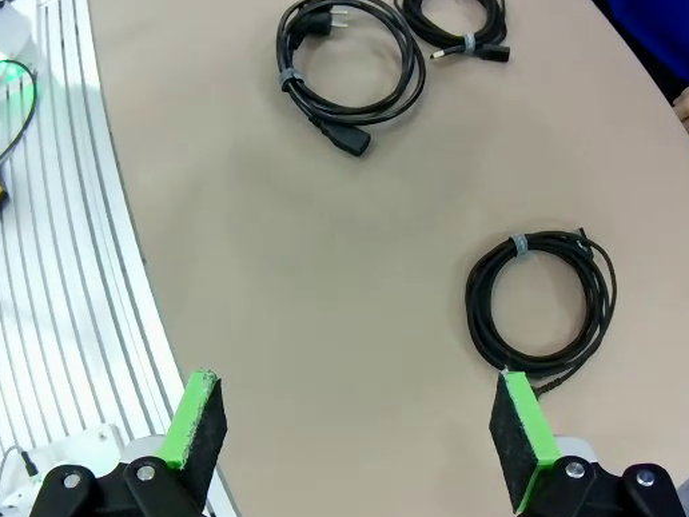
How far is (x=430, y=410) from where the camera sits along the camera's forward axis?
14.98 inches

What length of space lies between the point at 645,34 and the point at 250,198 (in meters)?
0.647

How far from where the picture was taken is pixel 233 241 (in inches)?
16.53

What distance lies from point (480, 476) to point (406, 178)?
27.1 cm

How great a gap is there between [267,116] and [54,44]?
546 millimetres

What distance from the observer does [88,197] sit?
0.595 metres

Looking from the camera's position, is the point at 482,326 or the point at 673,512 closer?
the point at 673,512

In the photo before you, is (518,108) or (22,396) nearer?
(518,108)

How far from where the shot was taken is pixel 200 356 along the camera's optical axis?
393 mm

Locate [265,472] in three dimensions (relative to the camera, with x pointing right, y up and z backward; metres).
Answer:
(-0.065, -0.176, -0.367)

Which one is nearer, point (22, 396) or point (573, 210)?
point (573, 210)

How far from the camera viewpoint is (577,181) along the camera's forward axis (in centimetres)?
43.5

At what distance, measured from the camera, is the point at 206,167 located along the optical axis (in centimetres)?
43.9

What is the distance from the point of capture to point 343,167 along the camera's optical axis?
1.437 ft

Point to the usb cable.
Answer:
[474,310]

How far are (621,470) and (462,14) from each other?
505 millimetres

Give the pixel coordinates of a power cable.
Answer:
(286, 68)

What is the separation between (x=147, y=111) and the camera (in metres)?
0.458

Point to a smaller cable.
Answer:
[492,54]

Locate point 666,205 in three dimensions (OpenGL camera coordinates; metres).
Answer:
(0.342, 0.057, -0.429)
